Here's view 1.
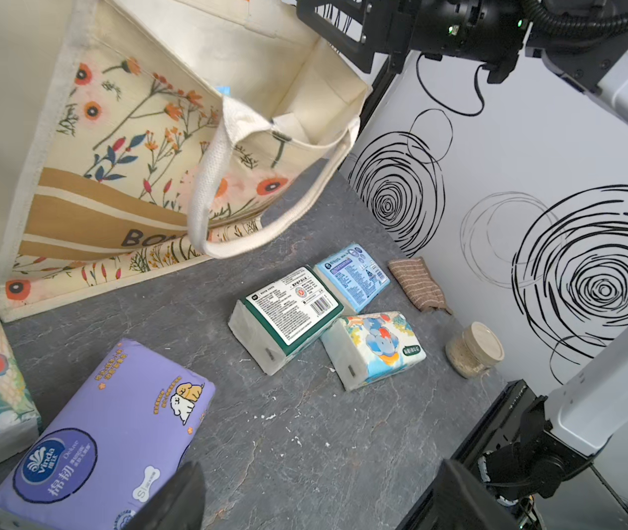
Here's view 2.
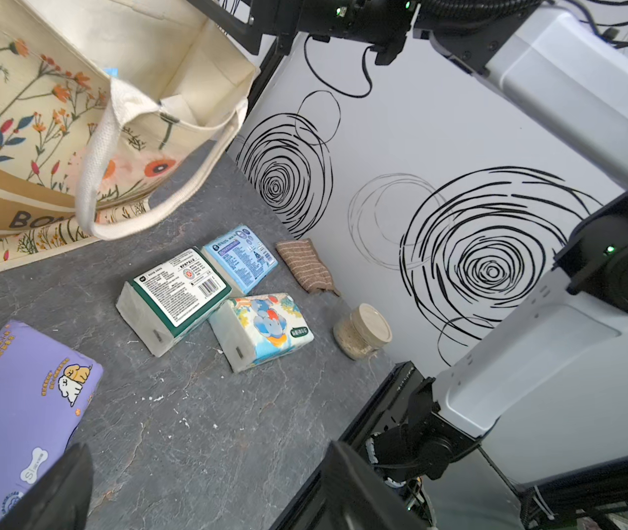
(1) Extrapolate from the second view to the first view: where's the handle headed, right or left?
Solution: right
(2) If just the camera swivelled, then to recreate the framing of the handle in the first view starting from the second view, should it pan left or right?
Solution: left
